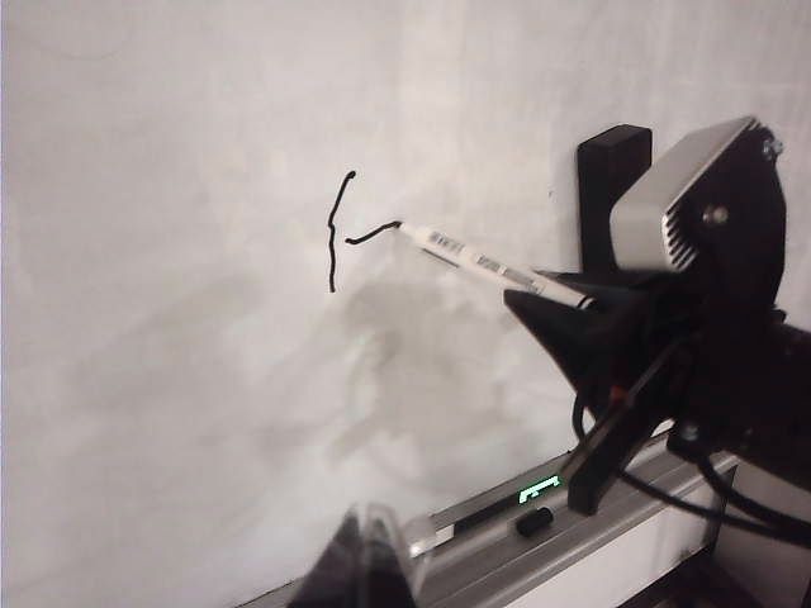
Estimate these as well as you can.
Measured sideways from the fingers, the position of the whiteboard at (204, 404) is eleven centimetres to the left.
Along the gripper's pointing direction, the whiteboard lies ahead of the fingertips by nineteen centimetres.
